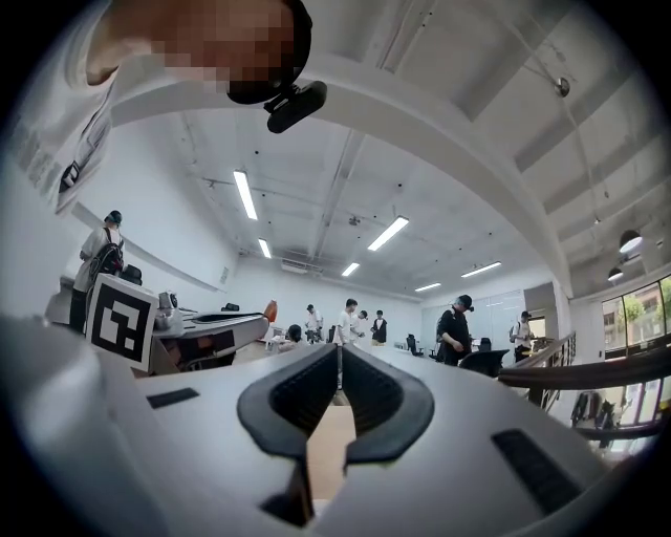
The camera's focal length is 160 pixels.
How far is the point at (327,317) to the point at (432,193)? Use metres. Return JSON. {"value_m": 4.72}
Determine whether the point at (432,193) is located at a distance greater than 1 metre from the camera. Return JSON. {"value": true}
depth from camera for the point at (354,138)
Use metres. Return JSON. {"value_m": 1.83}
